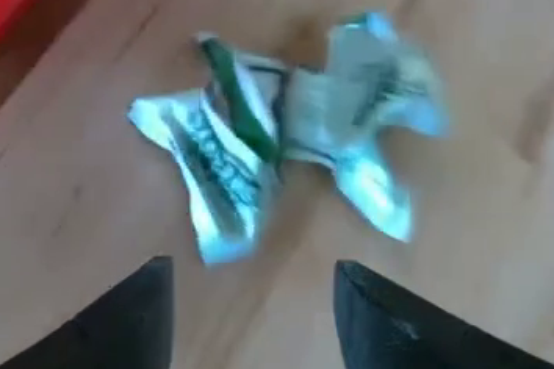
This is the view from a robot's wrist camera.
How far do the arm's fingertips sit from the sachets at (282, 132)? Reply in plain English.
The straight-line distance between the gripper tips and the sachets at (282, 132) is 0.067 m.

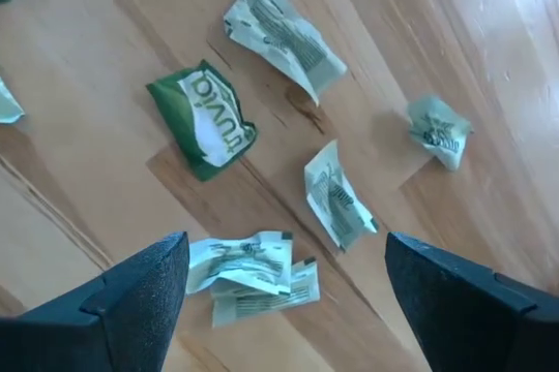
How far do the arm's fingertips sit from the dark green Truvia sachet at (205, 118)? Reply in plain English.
The straight-line distance between the gripper tips and the dark green Truvia sachet at (205, 118) is 0.080 m.

